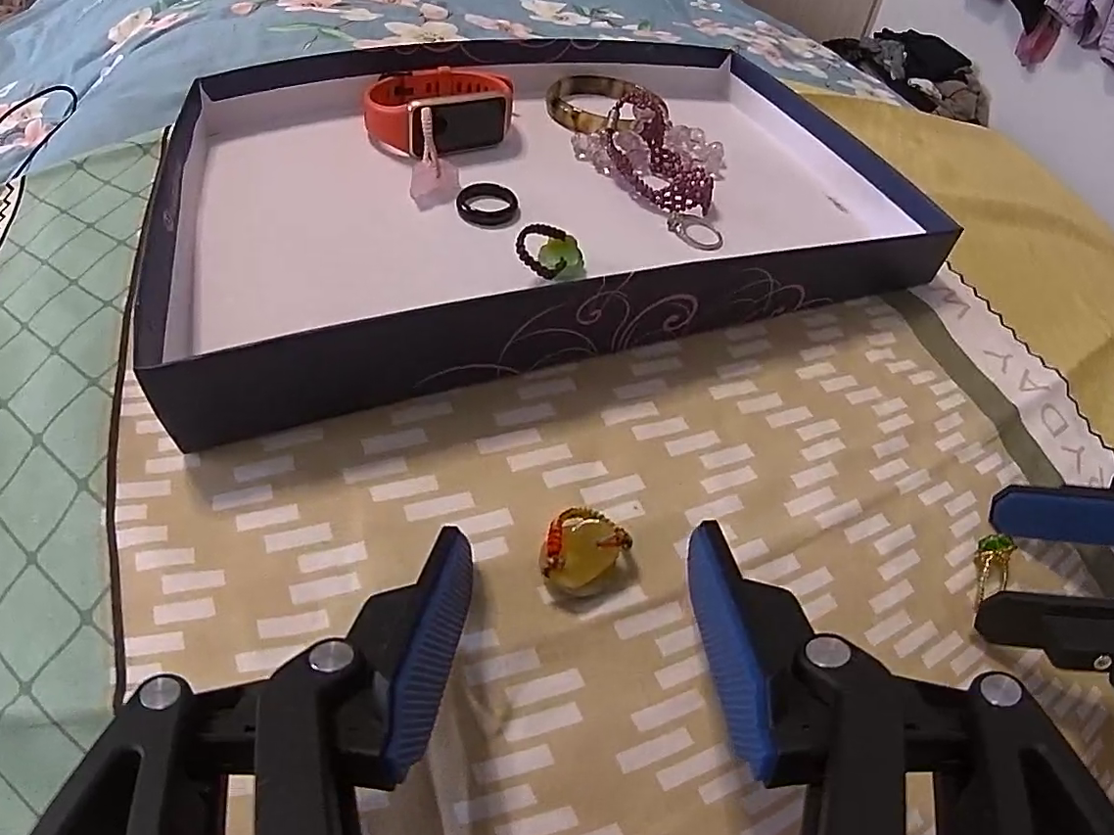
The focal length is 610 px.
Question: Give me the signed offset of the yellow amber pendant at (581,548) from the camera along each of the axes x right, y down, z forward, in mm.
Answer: (0, 35, 125)

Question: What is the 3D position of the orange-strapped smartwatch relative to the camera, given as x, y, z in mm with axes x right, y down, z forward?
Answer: (-43, -113, 223)

